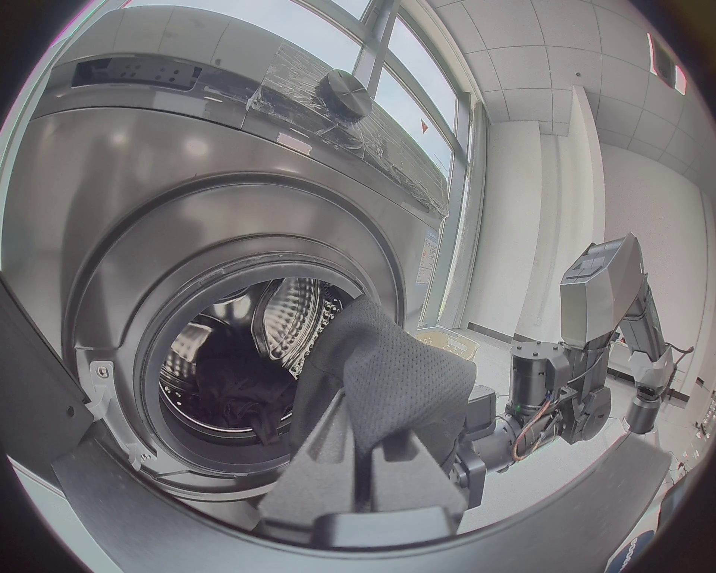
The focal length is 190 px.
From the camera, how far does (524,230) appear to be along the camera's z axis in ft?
5.617

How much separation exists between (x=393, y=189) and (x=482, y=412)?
0.267 meters

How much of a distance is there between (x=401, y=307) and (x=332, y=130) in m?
0.281

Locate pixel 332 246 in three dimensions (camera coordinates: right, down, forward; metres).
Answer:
(-0.028, -0.043, 0.210)

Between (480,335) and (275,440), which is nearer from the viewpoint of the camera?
(275,440)

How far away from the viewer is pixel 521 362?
0.142 m

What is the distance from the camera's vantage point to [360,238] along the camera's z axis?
0.233 meters

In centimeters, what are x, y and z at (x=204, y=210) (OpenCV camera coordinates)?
(-11.2, -5.5, 11.3)

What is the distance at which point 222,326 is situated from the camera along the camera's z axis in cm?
38.4

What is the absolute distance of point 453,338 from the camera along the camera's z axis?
911 mm

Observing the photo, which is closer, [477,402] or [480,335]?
[477,402]

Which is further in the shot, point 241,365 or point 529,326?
point 529,326

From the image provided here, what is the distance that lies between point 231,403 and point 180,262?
340 millimetres

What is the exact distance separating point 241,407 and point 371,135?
0.488m

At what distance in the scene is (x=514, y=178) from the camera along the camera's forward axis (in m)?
1.698

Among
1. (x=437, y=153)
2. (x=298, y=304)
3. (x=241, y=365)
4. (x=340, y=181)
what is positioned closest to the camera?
(x=340, y=181)

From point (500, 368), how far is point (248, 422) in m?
1.759

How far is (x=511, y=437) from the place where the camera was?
12.4cm

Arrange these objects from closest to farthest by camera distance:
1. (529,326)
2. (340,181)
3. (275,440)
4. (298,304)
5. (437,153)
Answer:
1. (340,181)
2. (275,440)
3. (298,304)
4. (437,153)
5. (529,326)

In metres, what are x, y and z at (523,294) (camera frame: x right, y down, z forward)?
(1.887, 0.095, 1.788)

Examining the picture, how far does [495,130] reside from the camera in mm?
1731

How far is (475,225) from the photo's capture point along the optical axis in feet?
6.409

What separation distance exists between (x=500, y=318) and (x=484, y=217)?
3.981 ft
